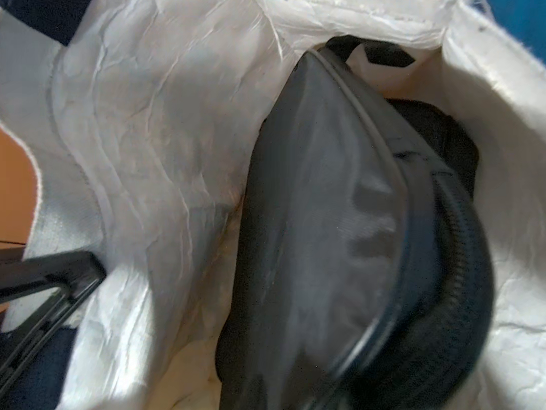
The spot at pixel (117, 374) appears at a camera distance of 18.4 cm.
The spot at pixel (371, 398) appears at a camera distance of 8.2 cm.
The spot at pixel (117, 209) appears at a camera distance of 18.6 cm.
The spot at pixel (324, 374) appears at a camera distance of 9.2 cm.
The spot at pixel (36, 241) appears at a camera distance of 15.5 cm.
